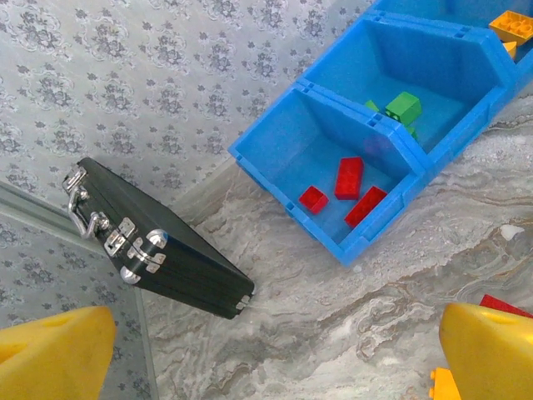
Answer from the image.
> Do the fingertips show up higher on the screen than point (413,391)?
Yes.
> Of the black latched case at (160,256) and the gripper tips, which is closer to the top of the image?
The black latched case at (160,256) is nearer the top of the image than the gripper tips.
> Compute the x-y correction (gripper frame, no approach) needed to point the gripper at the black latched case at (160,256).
It's 0.119 metres left and 0.128 metres down in the gripper's frame.
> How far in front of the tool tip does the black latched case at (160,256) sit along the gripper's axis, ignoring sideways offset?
The black latched case: 0.212 metres.
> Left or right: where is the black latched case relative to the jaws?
Left!
